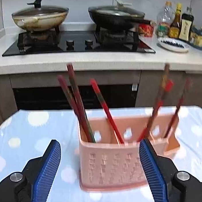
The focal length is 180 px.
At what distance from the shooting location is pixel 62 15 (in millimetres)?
820

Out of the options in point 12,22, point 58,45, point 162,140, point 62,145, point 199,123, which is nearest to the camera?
point 162,140

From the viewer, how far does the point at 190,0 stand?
114.6cm

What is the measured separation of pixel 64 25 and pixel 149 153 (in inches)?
47.29

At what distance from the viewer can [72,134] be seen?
445 millimetres

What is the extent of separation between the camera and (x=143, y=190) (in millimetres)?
329

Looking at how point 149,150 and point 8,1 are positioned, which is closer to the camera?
point 149,150

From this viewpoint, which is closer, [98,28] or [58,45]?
[58,45]

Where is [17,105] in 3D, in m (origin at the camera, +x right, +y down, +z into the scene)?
(-0.405, 0.021, 0.792)

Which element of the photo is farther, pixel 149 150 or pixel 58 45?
pixel 58 45

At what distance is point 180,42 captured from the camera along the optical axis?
0.979 metres

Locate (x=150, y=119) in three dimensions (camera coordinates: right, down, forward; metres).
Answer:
(0.088, 0.033, 0.305)

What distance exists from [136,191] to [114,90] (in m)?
0.558

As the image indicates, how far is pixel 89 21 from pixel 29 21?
20.87 inches

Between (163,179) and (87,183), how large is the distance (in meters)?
0.266

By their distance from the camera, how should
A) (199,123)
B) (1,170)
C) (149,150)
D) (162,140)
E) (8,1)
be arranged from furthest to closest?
(8,1) > (199,123) > (1,170) > (162,140) > (149,150)

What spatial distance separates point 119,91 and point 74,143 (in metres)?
0.466

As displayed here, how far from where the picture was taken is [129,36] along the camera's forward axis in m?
0.977

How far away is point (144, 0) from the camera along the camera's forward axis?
1.121 m

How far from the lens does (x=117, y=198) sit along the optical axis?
31.3cm

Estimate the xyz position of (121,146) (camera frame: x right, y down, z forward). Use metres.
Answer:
(0.029, 0.065, 0.245)

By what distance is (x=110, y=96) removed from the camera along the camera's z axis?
84.6cm

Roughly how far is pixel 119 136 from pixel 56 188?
0.169 metres
